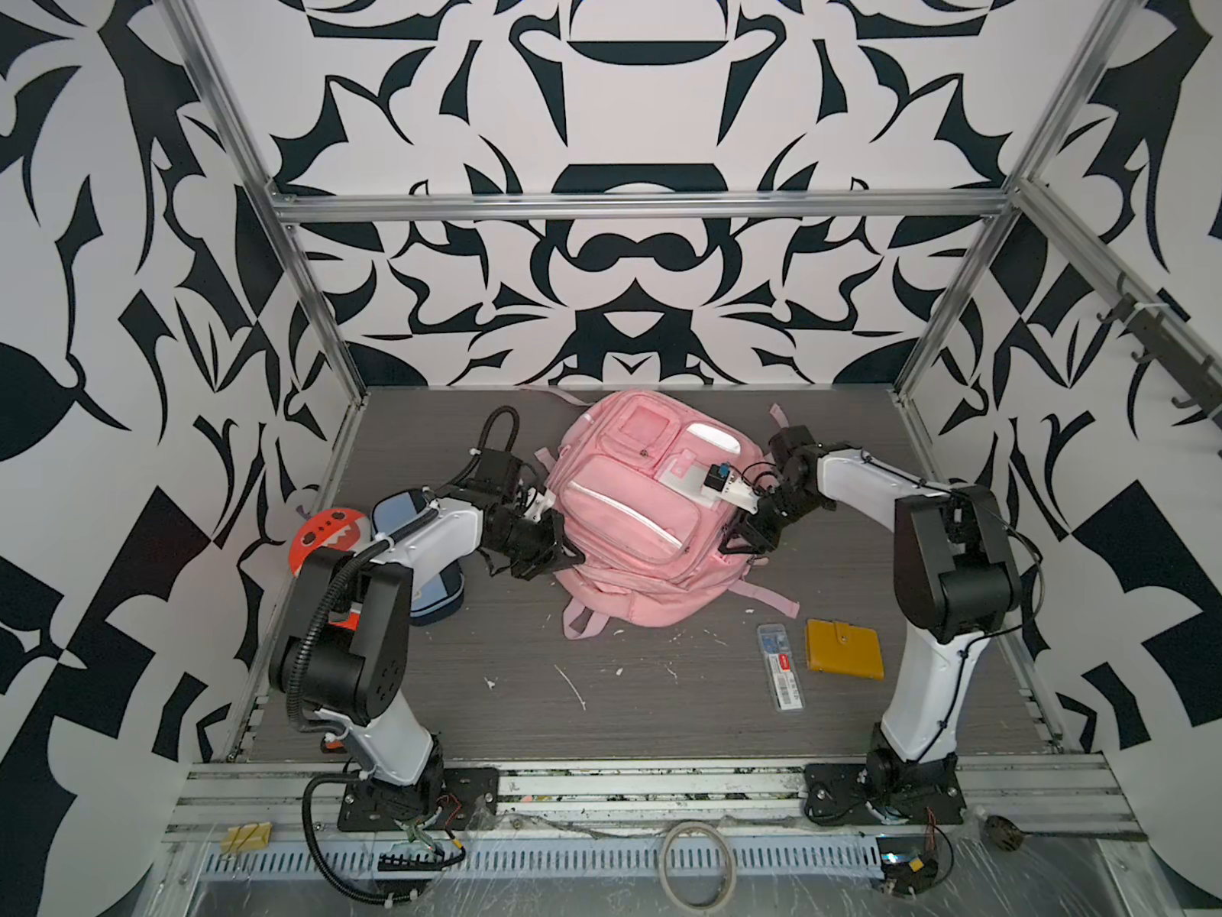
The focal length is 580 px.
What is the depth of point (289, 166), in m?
0.924
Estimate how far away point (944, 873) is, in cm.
70.0
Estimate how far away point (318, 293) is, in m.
1.094
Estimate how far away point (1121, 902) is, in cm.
69.3
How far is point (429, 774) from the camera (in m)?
0.663
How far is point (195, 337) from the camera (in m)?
0.800
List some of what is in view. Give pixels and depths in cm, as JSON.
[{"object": "yellow tape piece", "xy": [252, 836], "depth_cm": 71.4}, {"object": "roll of clear tape", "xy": [665, 884], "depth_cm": 68.0}, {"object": "black hook rail", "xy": [1146, 329], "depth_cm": 69.8}, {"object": "clear pen refill box", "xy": [774, 638], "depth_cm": 88.3}]
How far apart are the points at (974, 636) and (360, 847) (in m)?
0.750
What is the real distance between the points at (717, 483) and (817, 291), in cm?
48.5
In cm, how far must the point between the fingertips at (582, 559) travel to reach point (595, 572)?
3.5
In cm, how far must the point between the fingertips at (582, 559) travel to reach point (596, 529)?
5.1
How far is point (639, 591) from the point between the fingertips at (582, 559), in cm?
10.0
